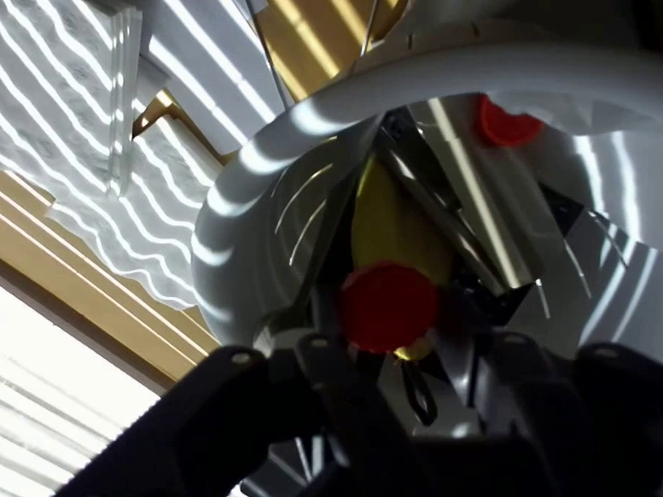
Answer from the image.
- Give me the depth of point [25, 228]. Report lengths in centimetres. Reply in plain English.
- Point [25, 228] sits 47.0 centimeters from the camera.
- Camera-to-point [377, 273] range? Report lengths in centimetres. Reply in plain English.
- The range from the camera to point [377, 273] is 15.5 centimeters.
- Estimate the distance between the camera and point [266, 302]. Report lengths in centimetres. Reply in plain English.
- Point [266, 302] has a depth from the camera of 27.5 centimeters.
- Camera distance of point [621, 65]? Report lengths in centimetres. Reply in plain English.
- From the viewpoint of this photo, point [621, 65] is 16.4 centimeters away.
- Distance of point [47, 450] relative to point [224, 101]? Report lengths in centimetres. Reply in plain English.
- Going straight from point [224, 101] to point [47, 450] covers 52.3 centimeters.
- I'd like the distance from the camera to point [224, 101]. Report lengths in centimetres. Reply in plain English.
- From the look of it, point [224, 101] is 36.3 centimeters from the camera.
